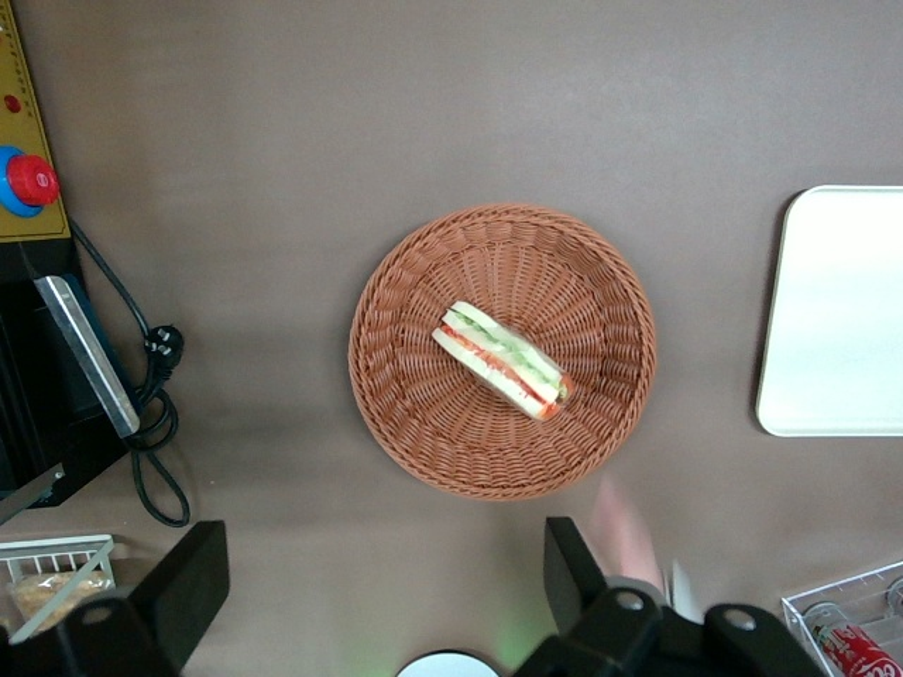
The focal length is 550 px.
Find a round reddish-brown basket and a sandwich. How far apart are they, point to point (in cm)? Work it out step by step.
Round reddish-brown basket: pixel (408, 423), depth ≈ 56.7 cm
Sandwich: pixel (501, 360), depth ≈ 47.8 cm
Offset in the image plane ≈ 11.2 cm
Depth offset = 56.7 - 47.8 = 8.9 cm
Straight-line distance = √(offset in the image plane² + depth offset²) = √(11.2² + 8.9²) = 14.3 cm
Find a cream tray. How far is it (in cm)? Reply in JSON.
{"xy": [840, 310], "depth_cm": 57.2}
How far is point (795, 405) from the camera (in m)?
0.597
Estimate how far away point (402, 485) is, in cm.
61.4
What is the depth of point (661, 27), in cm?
50.4
